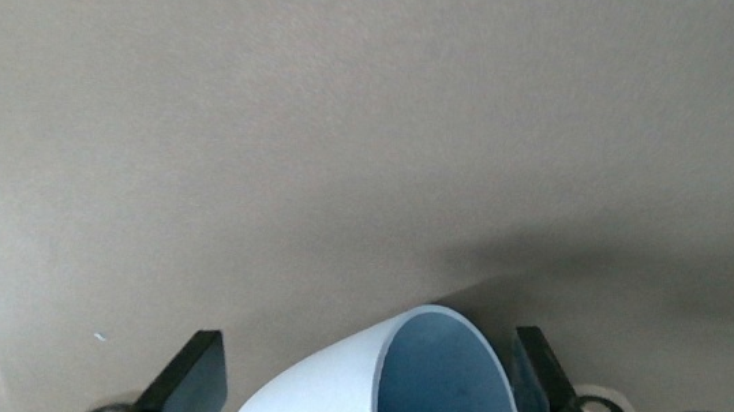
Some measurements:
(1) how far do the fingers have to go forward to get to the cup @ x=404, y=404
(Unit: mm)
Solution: The cup @ x=404, y=404 is 47mm ahead.
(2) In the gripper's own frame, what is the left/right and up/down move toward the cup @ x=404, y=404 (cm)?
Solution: The gripper should go 1.0cm right and 3.9cm down.
